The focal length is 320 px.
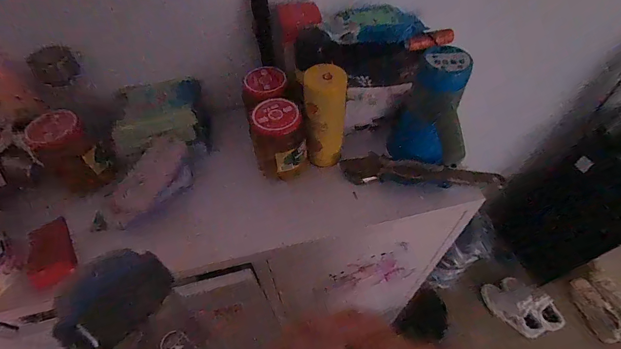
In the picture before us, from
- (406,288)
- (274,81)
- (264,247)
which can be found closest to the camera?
(274,81)

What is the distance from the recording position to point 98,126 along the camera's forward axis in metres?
0.568

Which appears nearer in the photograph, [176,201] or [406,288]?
[176,201]

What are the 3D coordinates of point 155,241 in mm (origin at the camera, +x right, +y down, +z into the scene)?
(-278, 120, 571)

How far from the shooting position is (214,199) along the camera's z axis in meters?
0.640

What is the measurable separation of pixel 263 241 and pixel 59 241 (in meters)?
0.347

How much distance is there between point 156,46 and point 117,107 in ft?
0.443

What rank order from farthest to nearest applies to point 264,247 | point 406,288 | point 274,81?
point 406,288 > point 264,247 > point 274,81

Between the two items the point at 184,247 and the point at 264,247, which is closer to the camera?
the point at 184,247

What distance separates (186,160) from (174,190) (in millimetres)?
63

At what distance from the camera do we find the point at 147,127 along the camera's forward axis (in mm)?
599

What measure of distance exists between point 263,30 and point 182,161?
0.290 metres

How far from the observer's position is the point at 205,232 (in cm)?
62.2

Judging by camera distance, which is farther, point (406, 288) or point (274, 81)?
point (406, 288)

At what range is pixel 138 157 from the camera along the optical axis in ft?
1.929

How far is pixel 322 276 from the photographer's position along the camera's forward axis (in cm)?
68.8

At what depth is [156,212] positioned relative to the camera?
582mm

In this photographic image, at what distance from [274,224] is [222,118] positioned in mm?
245

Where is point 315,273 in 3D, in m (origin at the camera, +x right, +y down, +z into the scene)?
(0.010, 0.214, 0.689)

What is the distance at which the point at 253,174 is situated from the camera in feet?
2.204

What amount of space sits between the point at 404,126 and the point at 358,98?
0.102 meters

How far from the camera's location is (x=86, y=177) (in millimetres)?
548

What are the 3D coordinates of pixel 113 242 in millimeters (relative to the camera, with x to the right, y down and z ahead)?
(-331, 115, 536)
